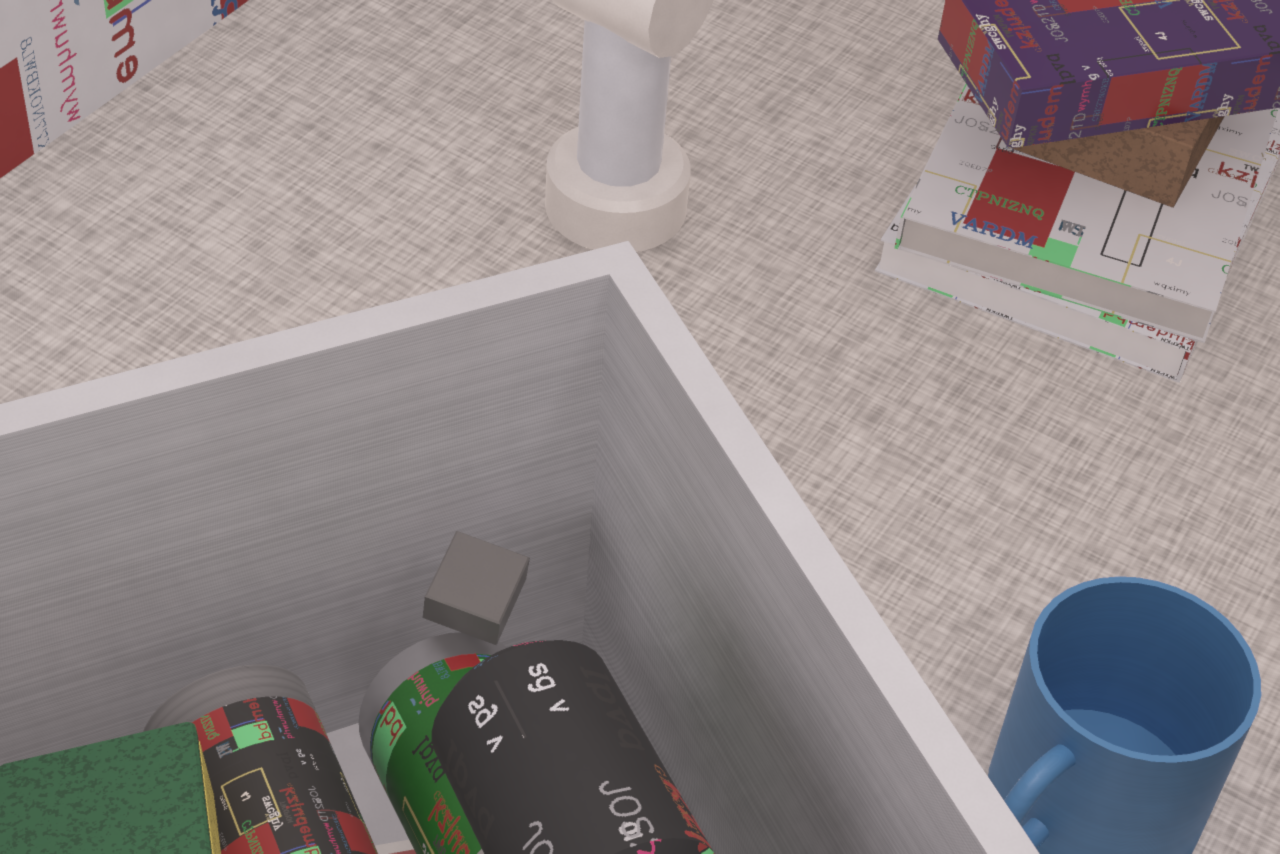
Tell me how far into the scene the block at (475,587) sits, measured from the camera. The block at (475,587) sits about 79 cm away.
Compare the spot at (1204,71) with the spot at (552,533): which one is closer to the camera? The spot at (552,533), by the look of it.
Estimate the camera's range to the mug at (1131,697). Roughly 90 cm from the viewpoint.
